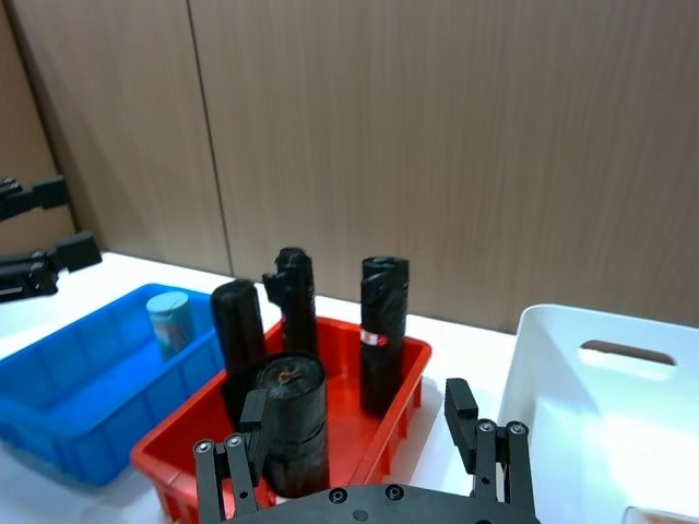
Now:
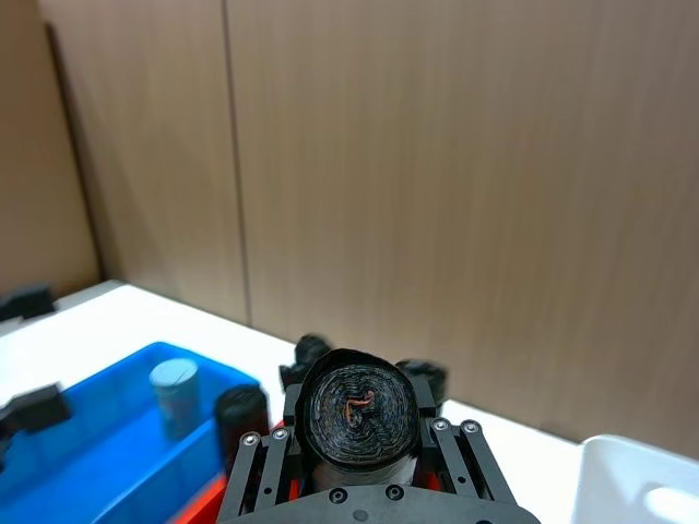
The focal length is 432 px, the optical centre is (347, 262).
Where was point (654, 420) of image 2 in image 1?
[590, 306]
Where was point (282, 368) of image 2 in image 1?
[265, 276]
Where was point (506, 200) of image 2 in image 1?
[452, 124]
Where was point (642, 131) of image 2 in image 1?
[559, 49]
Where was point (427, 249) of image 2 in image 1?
[388, 178]
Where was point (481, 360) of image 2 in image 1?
[443, 275]
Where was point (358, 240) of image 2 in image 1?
[327, 178]
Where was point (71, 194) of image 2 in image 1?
[46, 166]
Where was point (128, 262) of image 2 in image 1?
[109, 230]
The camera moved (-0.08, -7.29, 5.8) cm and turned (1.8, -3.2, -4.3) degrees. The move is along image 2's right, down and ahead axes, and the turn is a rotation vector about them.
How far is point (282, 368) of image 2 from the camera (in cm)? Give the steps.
Match in image 1: (265, 276)
Lens distortion: small
Without the rotation = (265, 276) rotated by (-1.8, 3.2, 4.3) degrees = (288, 284)
Parallax in y = 284 - 368 = -84 px
Pixels from centre = 284 - 262 = 22 px
Depth = (focal length * move down - pixels from centre * move ahead) / parallax = (432 * (-7.29) - 22 * 5.8) / (-84) = (-3149.28 - 127.6) / (-84) = -3276.88 / (-84) = 39.0 cm
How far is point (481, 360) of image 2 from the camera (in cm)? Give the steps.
Match in image 1: (443, 275)
Lens distortion: small
Without the rotation = (443, 275) rotated by (-1.8, 3.2, 4.3) degrees = (467, 297)
Parallax in y = 297 - 360 = -63 px
Pixels from centre = 297 - 262 = 35 px
Depth = (focal length * move down - pixels from centre * move ahead) / parallax = (432 * (-7.29) - 35 * 5.8) / (-63) = (-3149.28 - 203) / (-63) = -3352.28 / (-63) = 53.2 cm
